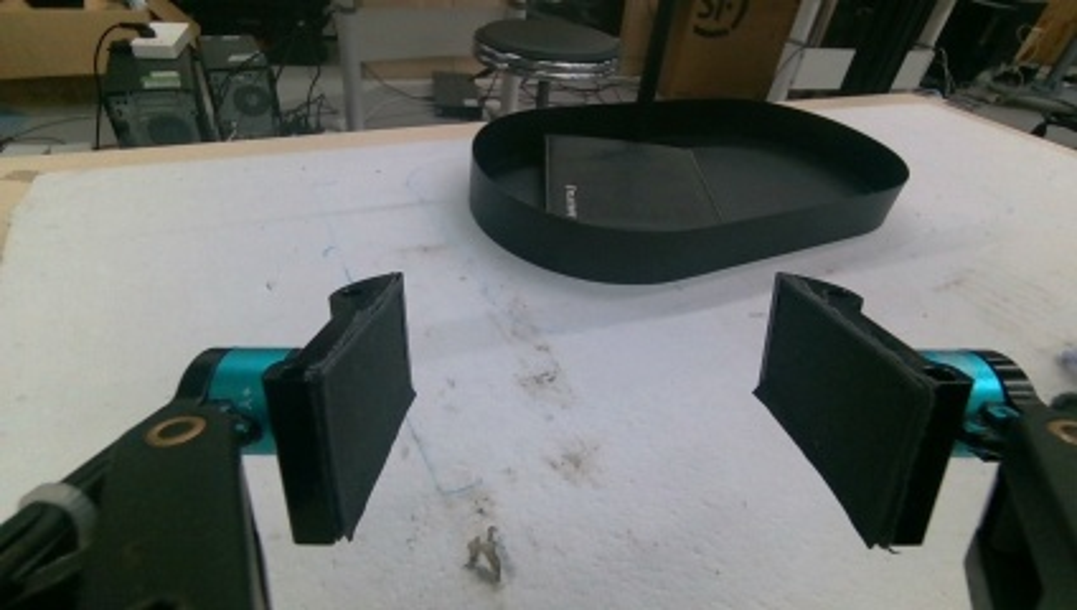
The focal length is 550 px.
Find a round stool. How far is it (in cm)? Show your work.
Location: (544, 49)
Edge pixels: (479, 58), (616, 67)
Span in the image = √((616 − 479)² + (67 − 58)²) = 137 px
Actual span ≈ 28.1 cm
Distance from the camera = focal length × actual span ÷ span in the image = 550 × 28.1 ÷ 137 = 112.8 cm
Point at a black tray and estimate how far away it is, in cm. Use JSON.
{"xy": [806, 179], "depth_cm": 39.9}
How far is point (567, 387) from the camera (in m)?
0.210
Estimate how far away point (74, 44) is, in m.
1.771
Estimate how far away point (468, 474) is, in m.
0.176
